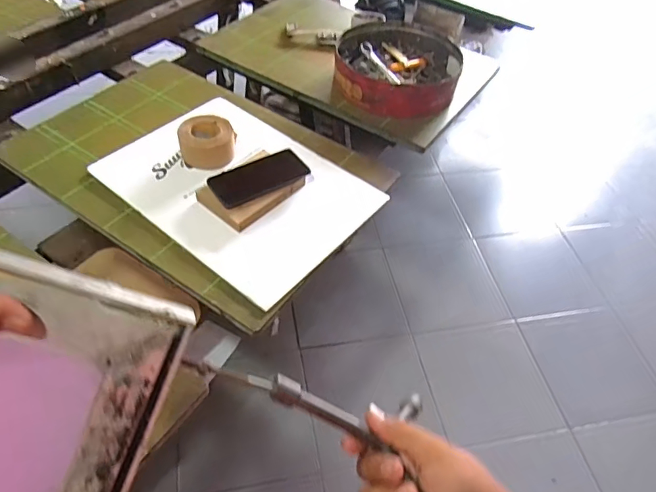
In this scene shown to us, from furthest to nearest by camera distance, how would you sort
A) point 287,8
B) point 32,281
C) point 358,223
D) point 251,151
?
point 287,8 > point 251,151 > point 358,223 > point 32,281

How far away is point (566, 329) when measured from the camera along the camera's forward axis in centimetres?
165.9

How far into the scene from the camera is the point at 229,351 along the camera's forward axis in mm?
1545

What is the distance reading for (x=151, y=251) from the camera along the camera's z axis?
2.316ft

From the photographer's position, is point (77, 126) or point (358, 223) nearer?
point (358, 223)

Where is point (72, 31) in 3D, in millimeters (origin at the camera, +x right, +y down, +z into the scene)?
(-566, -476, 1063)

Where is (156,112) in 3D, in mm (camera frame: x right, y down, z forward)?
(-328, -254, 915)

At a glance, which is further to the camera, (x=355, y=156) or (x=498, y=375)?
(x=498, y=375)

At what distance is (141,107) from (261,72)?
26.5cm

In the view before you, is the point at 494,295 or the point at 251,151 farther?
the point at 494,295

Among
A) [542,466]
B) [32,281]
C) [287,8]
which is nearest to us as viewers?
[32,281]

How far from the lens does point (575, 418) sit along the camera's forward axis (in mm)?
1590

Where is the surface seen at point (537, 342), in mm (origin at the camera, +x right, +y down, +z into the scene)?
(736, 338, 1682)

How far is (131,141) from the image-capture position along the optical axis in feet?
2.828

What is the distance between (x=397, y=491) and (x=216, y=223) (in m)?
0.523

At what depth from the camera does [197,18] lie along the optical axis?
1.151 meters

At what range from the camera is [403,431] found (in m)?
0.318

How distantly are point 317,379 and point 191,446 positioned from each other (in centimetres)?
46.0

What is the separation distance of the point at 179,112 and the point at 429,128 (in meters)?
0.492

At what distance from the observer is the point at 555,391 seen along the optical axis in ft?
5.277

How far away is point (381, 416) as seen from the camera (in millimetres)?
333

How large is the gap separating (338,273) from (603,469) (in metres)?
1.058

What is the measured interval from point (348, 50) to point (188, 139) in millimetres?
432
